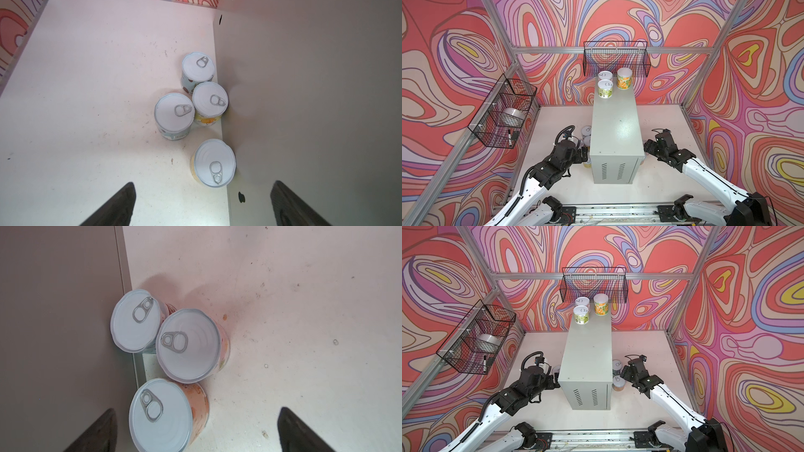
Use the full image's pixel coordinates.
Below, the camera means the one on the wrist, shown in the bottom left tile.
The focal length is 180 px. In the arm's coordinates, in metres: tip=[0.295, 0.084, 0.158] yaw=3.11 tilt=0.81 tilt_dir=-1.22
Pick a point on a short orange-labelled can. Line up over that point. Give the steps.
Short orange-labelled can: at (160, 420)
Spot straight below the gripper: (235, 388)
Offset right in the image ≈ -0.069 m
Offset up in the image ≈ -0.025 m
Image right, in the arm's axes = (cos(yaw), sin(yaw)) = (cos(3.11), sin(3.11)) = (-1.000, 0.032)
Image up, in the arm's axes = (-sin(yaw), cos(yaw)) = (-0.032, -1.000)
Move = offset right × image right + offset up × image up = -0.069 × (-1.000, 0.032) + (-0.025) × (-0.032, -1.000) = (0.070, 0.023) m
Target = tip + move = (0.295, 0.084) + (0.070, 0.023) = (0.365, 0.107) m
Length of the move = √(0.070² + 0.023²) = 0.074 m
Lined up before the move (within 0.02 m)? 0.074 ≥ 0.02, so no
